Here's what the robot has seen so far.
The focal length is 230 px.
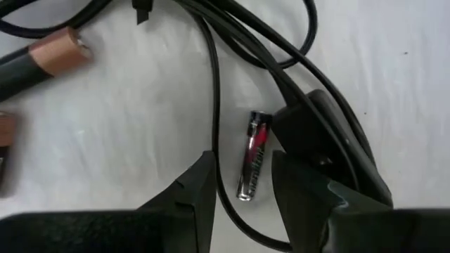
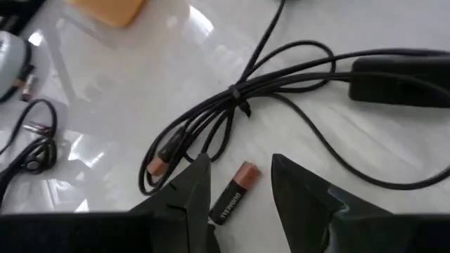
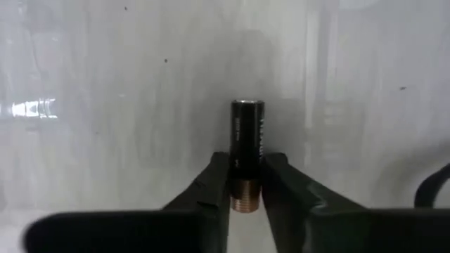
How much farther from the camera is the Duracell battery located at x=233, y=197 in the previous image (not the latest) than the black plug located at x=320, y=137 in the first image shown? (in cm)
7
